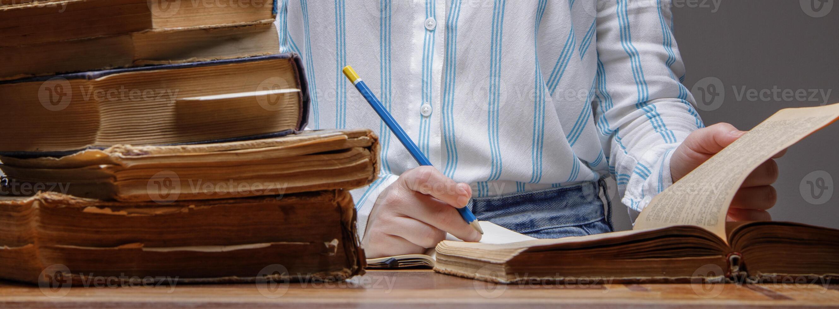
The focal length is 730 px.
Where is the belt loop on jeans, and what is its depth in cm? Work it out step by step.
Pixel: (607, 201)
Opposite edges: (601, 177), (611, 230)
Span in pixels = sqrt((611 - 601)^2 + (230 - 177)^2) = 54 px
Real span ≈ 5.5 cm
Depth = focal length * real span / span in pixels = 730 * 5.5 / 54 = 74.4 cm
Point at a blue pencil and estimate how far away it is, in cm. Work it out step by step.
Pixel: (401, 136)
Opposite edges: (344, 67), (481, 233)
Span in pixels = sqrt((481 - 344)^2 + (233 - 67)^2) = 215 px
Real span ≈ 15.0 cm
Depth = focal length * real span / span in pixels = 730 * 15.0 / 215 = 50.9 cm
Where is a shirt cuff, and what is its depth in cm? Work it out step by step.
Pixel: (649, 177)
Opposite edges: (629, 207), (671, 143)
Span in pixels = sqrt((671 - 629)^2 + (207 - 143)^2) = 77 px
Real span ≈ 6.3 cm
Depth = focal length * real span / span in pixels = 730 * 6.3 / 77 = 59.7 cm
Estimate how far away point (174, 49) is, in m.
0.363
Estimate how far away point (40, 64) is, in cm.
36.9
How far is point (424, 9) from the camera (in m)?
0.661
